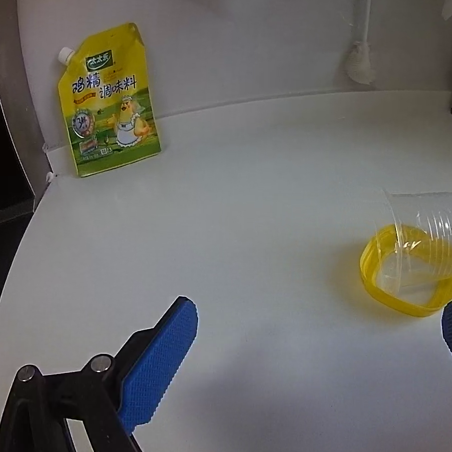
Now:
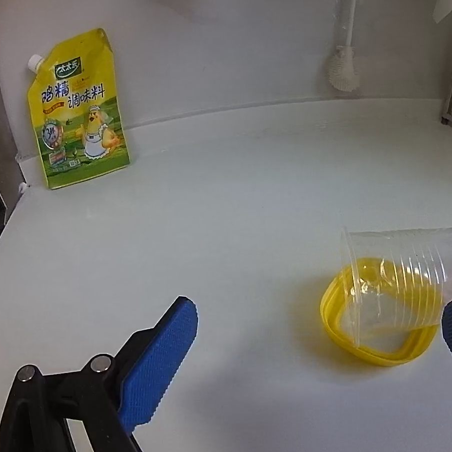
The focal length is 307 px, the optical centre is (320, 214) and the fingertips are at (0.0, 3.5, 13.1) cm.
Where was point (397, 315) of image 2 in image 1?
[430, 267]
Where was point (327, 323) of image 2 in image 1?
[365, 280]
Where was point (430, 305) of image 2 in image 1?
out of view
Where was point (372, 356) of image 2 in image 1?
[408, 306]
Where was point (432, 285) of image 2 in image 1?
out of view
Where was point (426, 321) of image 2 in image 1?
out of view
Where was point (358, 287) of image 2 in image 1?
[398, 238]
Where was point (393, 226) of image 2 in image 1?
[422, 191]
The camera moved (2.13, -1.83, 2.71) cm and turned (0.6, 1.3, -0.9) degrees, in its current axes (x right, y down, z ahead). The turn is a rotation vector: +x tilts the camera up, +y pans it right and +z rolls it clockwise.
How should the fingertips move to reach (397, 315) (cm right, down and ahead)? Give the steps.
In image 1: (430, 267)
Lens distortion: too large to triangulate
Depth by eye: about 13.9 cm
Right of the camera: about 3.7 cm
Down from the camera: about 4.9 cm
Offset = (right, down, depth) - fingertips = (3.7, 4.9, 13.9) - (0.0, 3.5, 13.1) = (3.7, 1.4, 0.8) cm
Is that point where the fingertips would close? maybe
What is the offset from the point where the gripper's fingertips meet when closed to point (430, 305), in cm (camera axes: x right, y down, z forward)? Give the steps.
In image 1: out of view, so can't triangulate
Depth by eye: about 14.0 cm
Right of the camera: about 5.4 cm
Down from the camera: about 4.5 cm
Offset = (right, down, depth) - fingertips = (5.4, 4.5, 14.0) - (0.0, 3.5, 13.1) = (5.4, 1.0, 0.9) cm
Is that point where the fingertips would close? no
